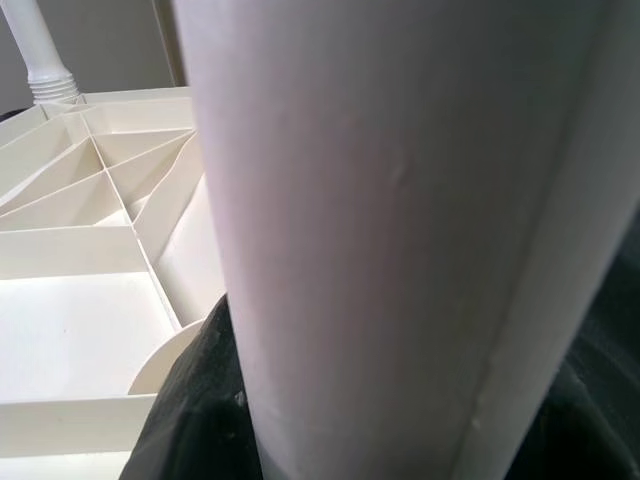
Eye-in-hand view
**Measure how far pixel column 386, row 262 and pixel column 588, row 195 are from each other. Report lengths in centimeters.**
around 2.7 cm

**Measure how far pixel column 501, row 341 and pixel column 437, row 466 are from each other. Report lengths in centimeters.**
around 2.3 cm

**Measure how far pixel column 174, row 375 and pixel column 475, row 340 are from each other. Report lengths in centimeters.**
around 4.5 cm

**In this picture, how far from the camera is pixel column 501, row 341, in centimeters?**
around 5.7 cm

**Give me the range from the camera to pixel column 588, row 195. Report lengths in centimeters.**
around 5.1 cm

**What distance is pixel column 386, row 262 from the camera at, in centimeters?**
around 5.2 cm

